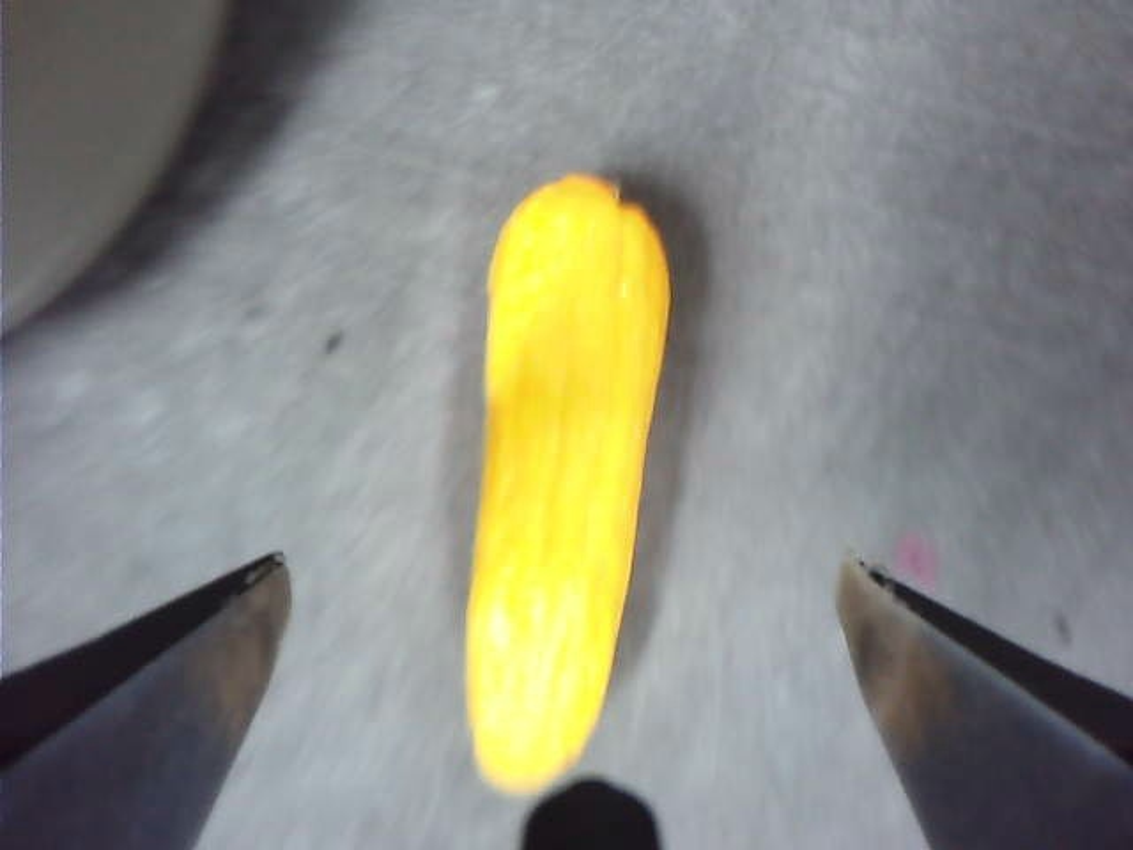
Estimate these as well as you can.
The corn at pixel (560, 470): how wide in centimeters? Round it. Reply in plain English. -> Around 4 centimetres across.
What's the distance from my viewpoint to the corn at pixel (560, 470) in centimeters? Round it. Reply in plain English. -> Estimated at 17 centimetres.
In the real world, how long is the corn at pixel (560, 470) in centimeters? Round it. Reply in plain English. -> My estimate is 14 centimetres.
